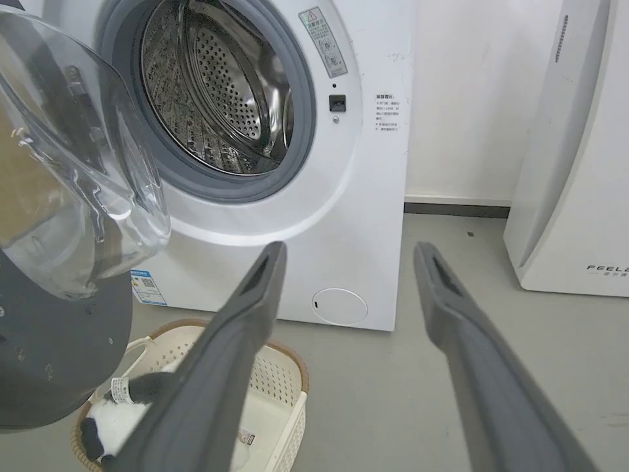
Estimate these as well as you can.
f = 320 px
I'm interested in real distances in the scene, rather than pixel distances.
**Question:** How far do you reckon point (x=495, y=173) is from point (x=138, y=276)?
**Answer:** 97.8 cm

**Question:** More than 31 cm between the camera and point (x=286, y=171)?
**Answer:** yes

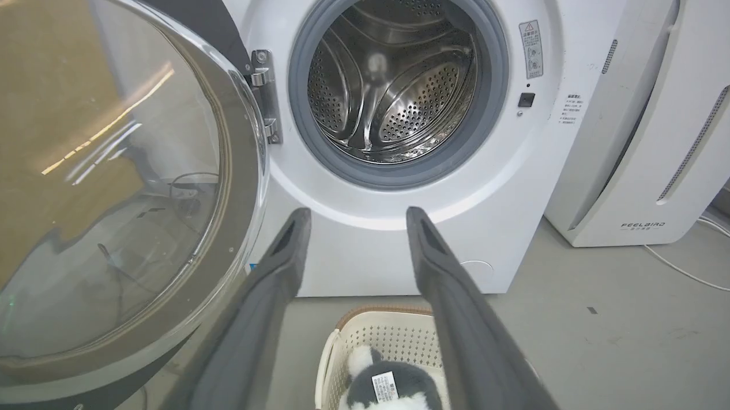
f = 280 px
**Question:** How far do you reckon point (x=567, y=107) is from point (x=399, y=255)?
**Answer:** 39.7 cm

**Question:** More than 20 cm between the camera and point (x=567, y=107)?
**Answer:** yes

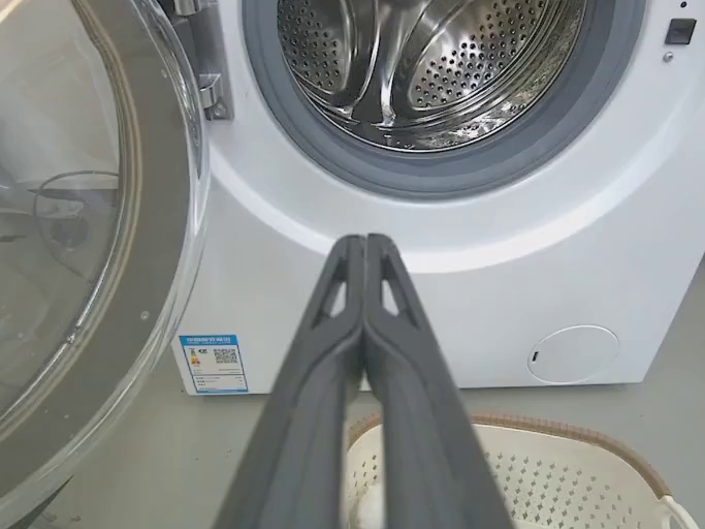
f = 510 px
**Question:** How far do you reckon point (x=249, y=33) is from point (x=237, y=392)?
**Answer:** 45.4 cm

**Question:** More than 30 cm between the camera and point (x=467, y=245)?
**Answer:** yes

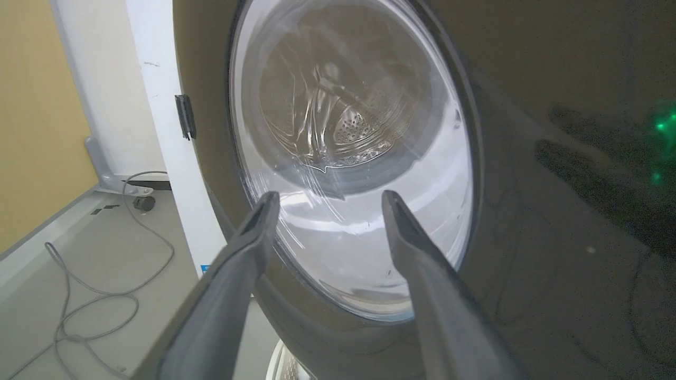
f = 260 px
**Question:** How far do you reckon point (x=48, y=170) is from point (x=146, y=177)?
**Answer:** 29.4 cm

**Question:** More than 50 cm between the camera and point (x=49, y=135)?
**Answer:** yes

